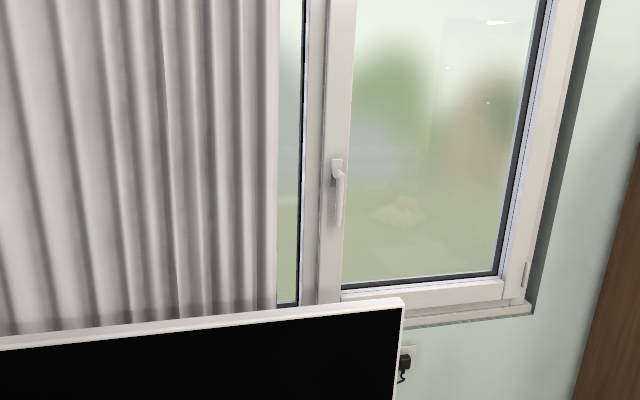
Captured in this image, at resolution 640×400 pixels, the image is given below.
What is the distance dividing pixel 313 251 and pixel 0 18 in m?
0.764

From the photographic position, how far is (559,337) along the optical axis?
1.387 m

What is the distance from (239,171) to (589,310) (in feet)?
3.966

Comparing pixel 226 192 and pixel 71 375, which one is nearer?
pixel 71 375

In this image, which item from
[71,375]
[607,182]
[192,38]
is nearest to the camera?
[71,375]

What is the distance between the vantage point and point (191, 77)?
79.9 cm

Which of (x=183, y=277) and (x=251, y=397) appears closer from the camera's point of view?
(x=251, y=397)

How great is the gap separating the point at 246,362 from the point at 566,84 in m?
1.030

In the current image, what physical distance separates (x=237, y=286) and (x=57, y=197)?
401 millimetres

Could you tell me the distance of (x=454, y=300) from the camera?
122.7 cm

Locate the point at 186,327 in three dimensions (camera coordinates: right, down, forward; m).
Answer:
(-0.224, 0.214, 0.730)

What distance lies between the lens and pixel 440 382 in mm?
1322

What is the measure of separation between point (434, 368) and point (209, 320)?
0.821 metres

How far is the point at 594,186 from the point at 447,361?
0.660 metres

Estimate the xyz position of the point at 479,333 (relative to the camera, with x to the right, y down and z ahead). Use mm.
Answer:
(477, 399, 1299)

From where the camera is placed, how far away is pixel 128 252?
860mm

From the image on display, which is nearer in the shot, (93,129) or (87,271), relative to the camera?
(93,129)

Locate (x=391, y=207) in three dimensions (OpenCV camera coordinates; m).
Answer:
(0.196, 0.021, 1.191)

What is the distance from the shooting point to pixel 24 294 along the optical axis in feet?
2.715

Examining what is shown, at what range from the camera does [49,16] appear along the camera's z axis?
2.368 feet

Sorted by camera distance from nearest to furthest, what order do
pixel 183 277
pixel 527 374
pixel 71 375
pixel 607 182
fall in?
pixel 71 375 → pixel 183 277 → pixel 607 182 → pixel 527 374

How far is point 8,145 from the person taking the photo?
75.8 centimetres

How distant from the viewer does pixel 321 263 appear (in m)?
1.087
